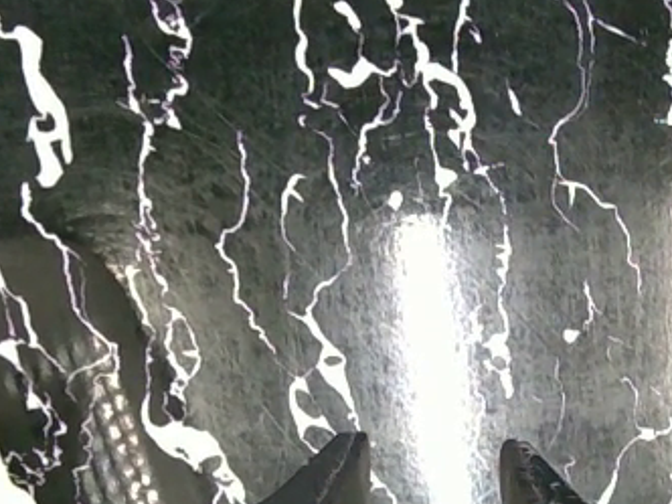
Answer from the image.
How far away does the spot at pixel (249, 25) sit from the point where this was shot in centimeters? Leave out the unit.
29.7

i need the depth for the spot at pixel (1, 411)
Measure in centimeters. Leave out the unit.
29.9

What's the depth of the spot at pixel (389, 219) in this frame in centimeters? Leave out the unit.
30.5

What depth would a depth sensor at the camera report for the spot at pixel (154, 254) in centimeters? Leave out the unit.
29.9

Seen from the camera, which is farther off, the spot at pixel (391, 63) or the spot at pixel (347, 456)?
spot at pixel (391, 63)

Can you tell how far the spot at pixel (365, 116) is from the camera in centimeters? Leave out the unit.
30.2

